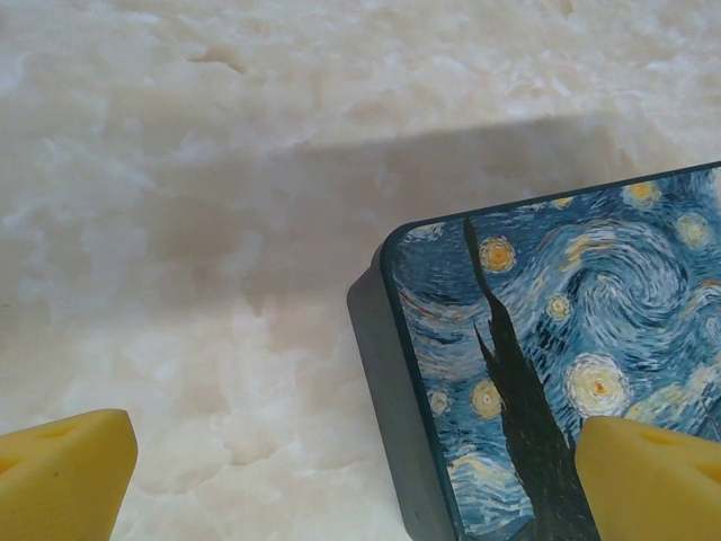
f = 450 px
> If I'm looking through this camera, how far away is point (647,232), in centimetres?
about 16.3 centimeters
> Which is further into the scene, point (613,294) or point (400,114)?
point (400,114)
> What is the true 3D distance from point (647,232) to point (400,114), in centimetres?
about 13.7 centimeters
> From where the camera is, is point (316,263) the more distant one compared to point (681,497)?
yes
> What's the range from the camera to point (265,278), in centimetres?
about 20.8 centimeters
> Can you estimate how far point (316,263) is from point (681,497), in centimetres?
about 16.7 centimeters
